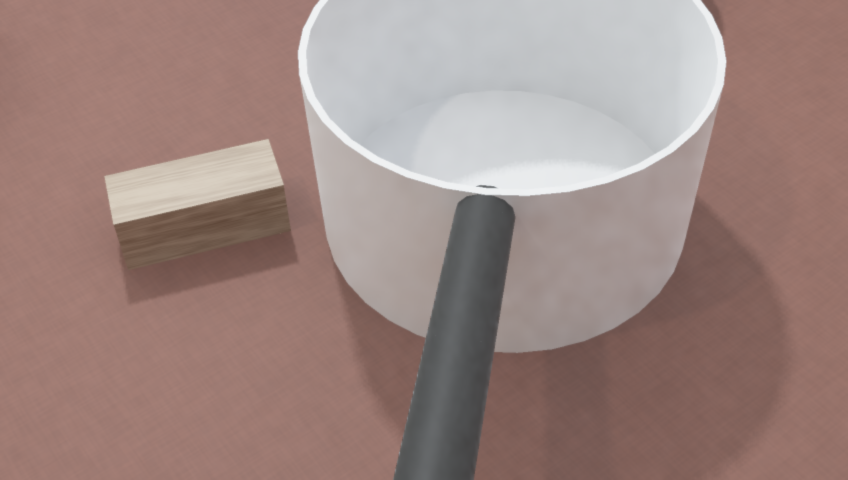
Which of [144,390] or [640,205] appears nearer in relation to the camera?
[640,205]

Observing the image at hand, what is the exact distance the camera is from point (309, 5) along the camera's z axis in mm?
650

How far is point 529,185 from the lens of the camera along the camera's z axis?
0.545 metres

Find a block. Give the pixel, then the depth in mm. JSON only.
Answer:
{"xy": [197, 204], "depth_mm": 506}

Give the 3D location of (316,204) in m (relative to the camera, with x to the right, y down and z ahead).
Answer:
(-0.050, -0.017, 0.546)

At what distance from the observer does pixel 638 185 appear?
1.400 feet

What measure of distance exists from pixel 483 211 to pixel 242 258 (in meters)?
0.157

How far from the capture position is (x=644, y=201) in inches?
17.21

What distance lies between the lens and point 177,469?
45.1cm

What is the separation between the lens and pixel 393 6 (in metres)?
0.535

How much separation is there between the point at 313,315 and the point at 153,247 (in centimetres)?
7.9

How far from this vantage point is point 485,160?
0.557 metres

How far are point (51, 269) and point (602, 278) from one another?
244mm

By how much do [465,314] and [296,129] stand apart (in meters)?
0.244

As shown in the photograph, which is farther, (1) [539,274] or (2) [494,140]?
(2) [494,140]

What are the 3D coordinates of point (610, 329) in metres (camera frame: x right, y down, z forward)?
(0.078, 0.038, 0.492)

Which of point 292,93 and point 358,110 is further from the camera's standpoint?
point 292,93

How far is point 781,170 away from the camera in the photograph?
0.553 meters
